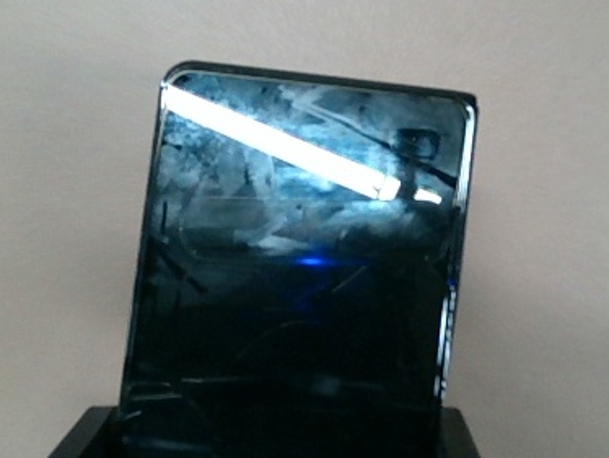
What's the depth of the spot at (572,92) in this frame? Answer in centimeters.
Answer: Approx. 21.2 centimeters.
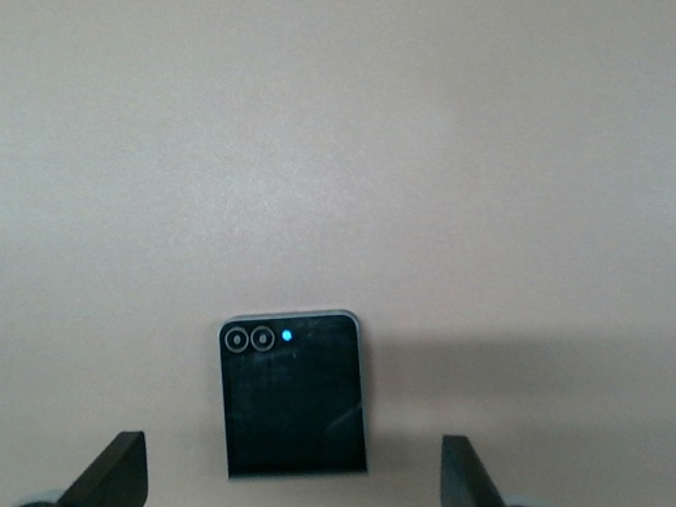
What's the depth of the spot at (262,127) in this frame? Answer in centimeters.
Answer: Approx. 27.0 centimeters.
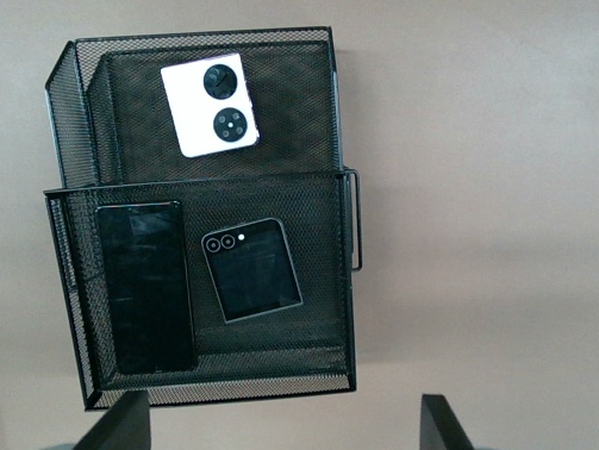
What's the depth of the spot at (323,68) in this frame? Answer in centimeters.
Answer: Approx. 50.9 centimeters.
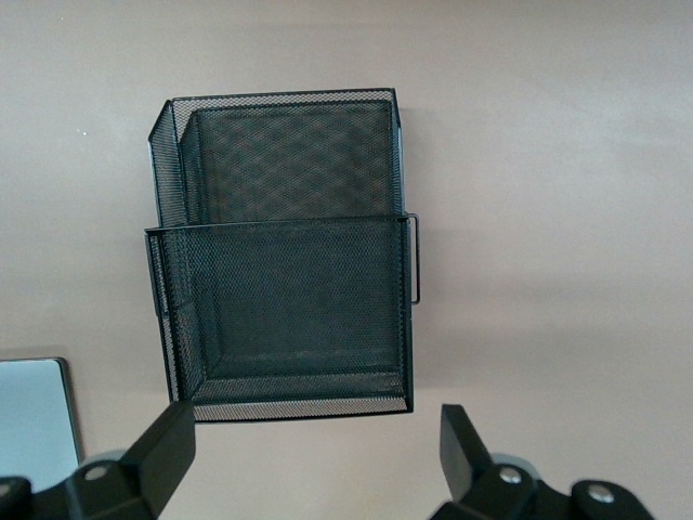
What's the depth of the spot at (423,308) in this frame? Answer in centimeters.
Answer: Approx. 56.0 centimeters.
